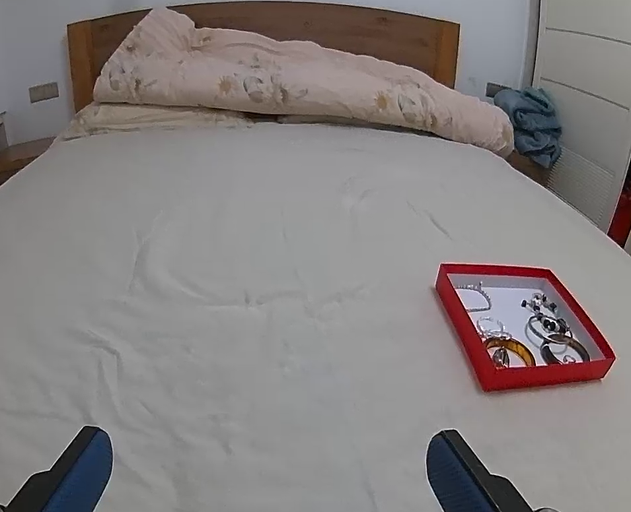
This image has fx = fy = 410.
the surface at <14, 390> depth (from camera): 32.7 centimetres
depth at the surface at <277, 501>: 27.4 centimetres
the surface at <239, 324> distance to camera: 45.8 centimetres
depth to the surface at <567, 262>: 69.2 centimetres
line length the surface at <277, 501> to the surface at <567, 262>: 69.6 centimetres
the surface at <185, 29> distance from lens: 145.6 centimetres
measured depth of the surface at <496, 21>: 167.1 centimetres
depth reading for the surface at <142, 32>: 135.6 centimetres
